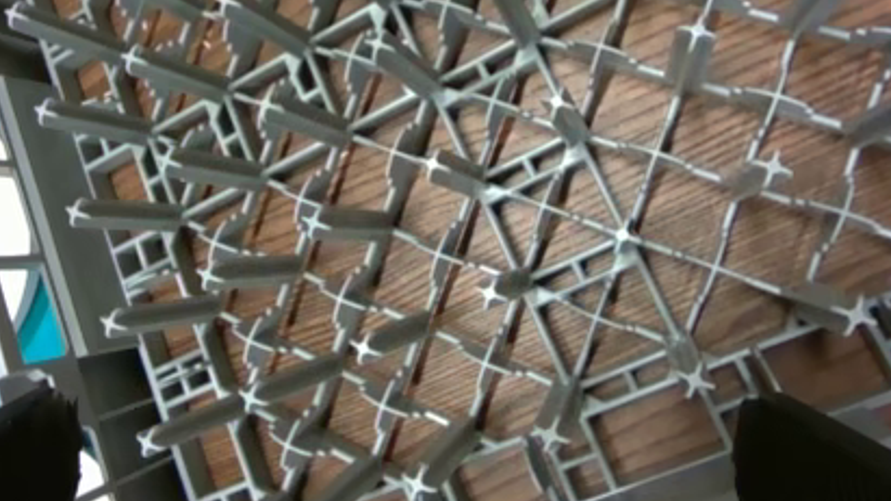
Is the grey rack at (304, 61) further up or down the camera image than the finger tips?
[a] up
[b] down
[a] up
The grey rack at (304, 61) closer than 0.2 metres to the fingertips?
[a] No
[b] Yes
[a] No
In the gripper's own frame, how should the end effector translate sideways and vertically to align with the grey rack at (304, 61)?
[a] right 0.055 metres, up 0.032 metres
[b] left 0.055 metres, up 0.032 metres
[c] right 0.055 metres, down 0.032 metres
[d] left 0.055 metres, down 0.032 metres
[d] left 0.055 metres, down 0.032 metres
